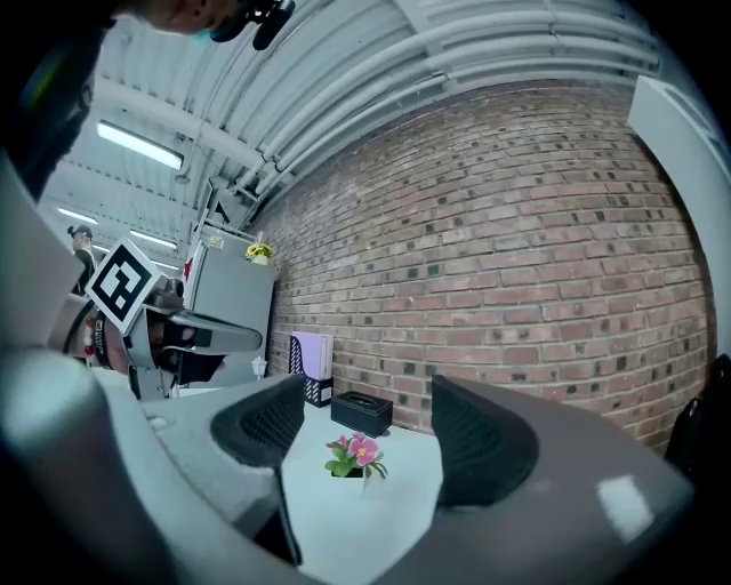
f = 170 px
### Depth of the spot at pixel (406, 424) from the viewer in inches?
20.9 inches

### Is the spot at pixel (254, 318) nearer the camera than the spot at pixel (241, 206) is?
yes

### what depth is the spot at pixel (290, 328) at
[inches]
41.0 inches

### What is the direct line distance between the spot at pixel (406, 424) and the spot at pixel (290, 328) in inches?
33.4 inches

